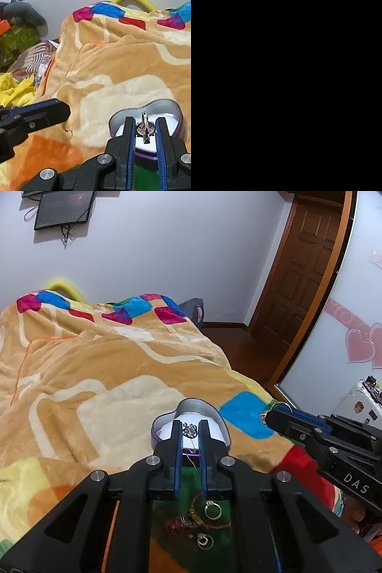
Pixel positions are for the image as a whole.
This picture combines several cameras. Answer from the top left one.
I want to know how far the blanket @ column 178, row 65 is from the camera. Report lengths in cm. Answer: 32.2
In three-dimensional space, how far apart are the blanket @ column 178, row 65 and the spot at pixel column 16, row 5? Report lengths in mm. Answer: 1691
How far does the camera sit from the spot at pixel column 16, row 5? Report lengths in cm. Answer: 150.1
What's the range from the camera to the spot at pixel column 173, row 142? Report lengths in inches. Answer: 3.5
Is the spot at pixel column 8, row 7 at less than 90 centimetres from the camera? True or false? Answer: false
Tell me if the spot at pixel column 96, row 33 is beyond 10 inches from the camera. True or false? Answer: true
